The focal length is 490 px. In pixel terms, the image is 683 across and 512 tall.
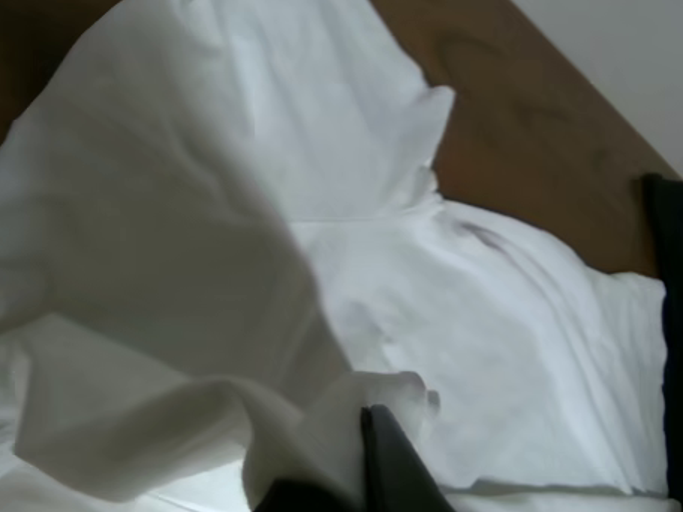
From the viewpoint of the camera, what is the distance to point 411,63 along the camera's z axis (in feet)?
1.051

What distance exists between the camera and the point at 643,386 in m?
0.473

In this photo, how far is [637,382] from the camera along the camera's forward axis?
46.6cm

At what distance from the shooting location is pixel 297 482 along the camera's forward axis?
0.063 meters

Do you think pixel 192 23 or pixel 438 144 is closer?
pixel 192 23

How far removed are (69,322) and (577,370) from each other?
36.6cm

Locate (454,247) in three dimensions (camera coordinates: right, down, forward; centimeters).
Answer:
(7.5, -0.5, 31.9)

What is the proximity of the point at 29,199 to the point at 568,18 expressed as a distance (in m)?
0.448

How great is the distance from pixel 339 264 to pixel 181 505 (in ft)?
0.431

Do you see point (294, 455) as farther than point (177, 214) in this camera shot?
No

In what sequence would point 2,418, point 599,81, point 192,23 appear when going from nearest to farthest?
point 2,418
point 192,23
point 599,81

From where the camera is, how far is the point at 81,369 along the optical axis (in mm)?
172

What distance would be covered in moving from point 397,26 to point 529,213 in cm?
18.2

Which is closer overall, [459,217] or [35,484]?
[35,484]

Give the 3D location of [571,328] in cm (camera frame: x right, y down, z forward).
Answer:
(18.8, 5.9, 39.1)

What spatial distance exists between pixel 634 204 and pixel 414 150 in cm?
38.0

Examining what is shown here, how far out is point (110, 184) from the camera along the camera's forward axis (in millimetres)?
193

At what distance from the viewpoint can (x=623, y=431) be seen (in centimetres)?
42.8

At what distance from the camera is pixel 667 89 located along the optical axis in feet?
1.610

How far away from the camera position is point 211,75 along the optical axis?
0.223m

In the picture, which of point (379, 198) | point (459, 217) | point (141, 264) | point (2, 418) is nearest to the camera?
point (2, 418)

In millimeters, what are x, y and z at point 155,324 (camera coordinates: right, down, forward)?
(-74, 27, 196)

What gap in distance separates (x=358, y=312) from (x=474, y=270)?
4.15 inches
